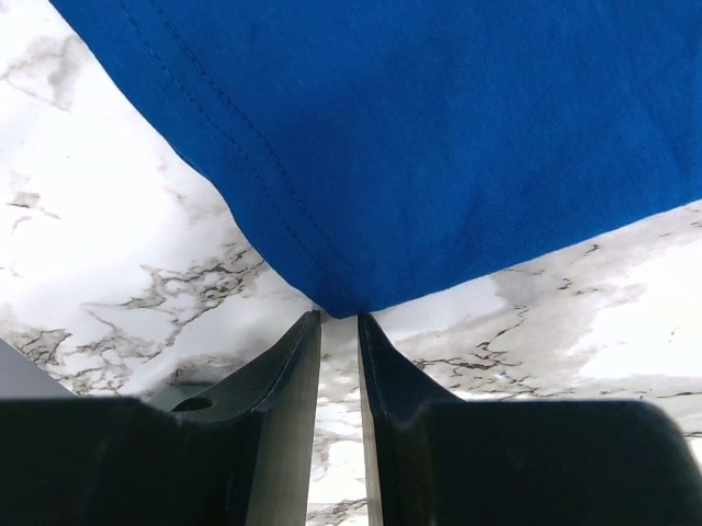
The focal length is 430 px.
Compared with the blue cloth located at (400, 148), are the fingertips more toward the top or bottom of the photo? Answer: Bottom.
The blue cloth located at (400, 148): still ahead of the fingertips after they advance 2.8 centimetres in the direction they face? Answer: No.
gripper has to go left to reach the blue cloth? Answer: No.
